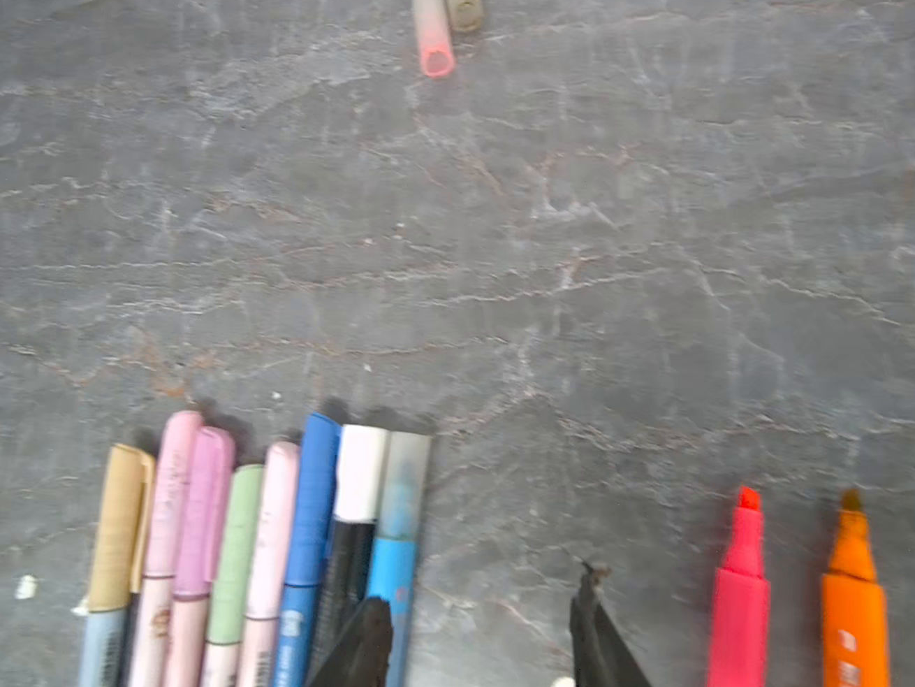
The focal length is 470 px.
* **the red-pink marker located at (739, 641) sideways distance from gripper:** Right: 8.2 cm.
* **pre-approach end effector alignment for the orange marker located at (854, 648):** Right: 11.3 cm; down: 4.7 cm.
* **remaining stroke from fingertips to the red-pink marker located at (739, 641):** 3.2 cm.
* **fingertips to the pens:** 10.8 cm.
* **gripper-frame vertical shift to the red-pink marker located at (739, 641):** Down: 5.0 cm.
